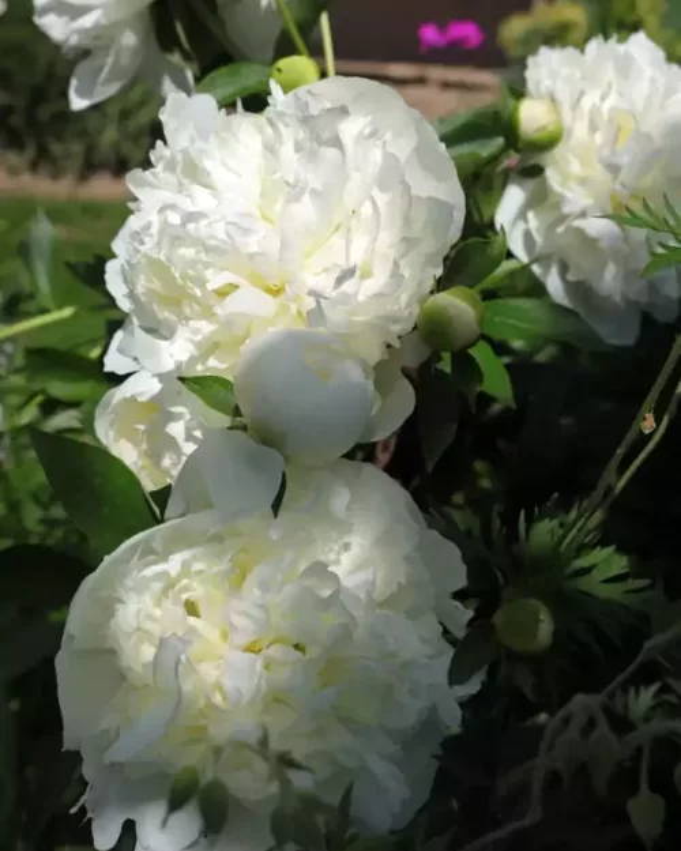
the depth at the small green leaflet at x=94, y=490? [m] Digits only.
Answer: 0.569
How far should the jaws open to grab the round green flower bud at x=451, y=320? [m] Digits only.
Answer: 0.023
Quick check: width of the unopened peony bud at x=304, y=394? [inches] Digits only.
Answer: 1.7
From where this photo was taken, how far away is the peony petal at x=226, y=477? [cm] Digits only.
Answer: 53.6
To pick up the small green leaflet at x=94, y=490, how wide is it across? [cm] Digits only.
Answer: 2.7
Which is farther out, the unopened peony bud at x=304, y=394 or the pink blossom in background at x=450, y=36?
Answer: pink blossom in background
